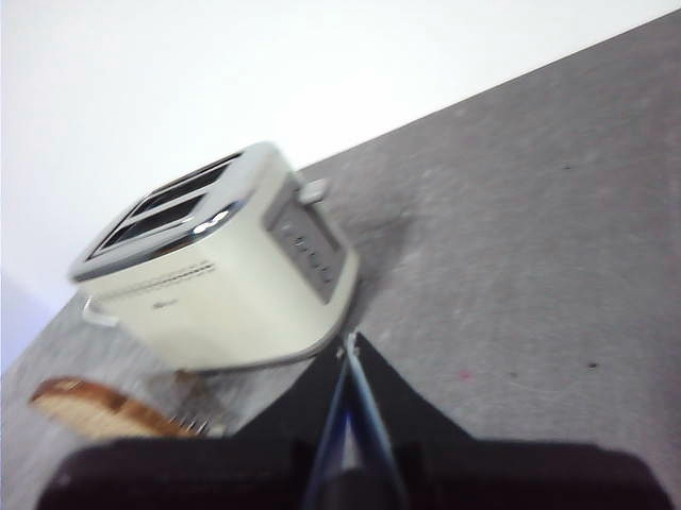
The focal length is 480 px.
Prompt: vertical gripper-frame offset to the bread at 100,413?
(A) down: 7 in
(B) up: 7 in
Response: (A)

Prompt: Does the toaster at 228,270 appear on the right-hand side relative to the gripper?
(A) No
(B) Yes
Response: (A)

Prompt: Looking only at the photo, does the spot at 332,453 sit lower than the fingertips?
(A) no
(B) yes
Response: (B)

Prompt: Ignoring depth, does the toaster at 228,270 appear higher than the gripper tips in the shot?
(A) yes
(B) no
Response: (A)

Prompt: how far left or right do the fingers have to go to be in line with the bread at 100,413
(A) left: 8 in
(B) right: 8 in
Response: (A)

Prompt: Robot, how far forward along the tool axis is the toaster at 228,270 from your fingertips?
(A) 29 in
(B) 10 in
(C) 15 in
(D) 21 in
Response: (B)

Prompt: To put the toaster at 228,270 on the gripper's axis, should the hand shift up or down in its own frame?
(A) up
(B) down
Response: (B)

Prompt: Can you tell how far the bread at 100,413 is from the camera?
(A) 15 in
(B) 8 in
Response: (A)

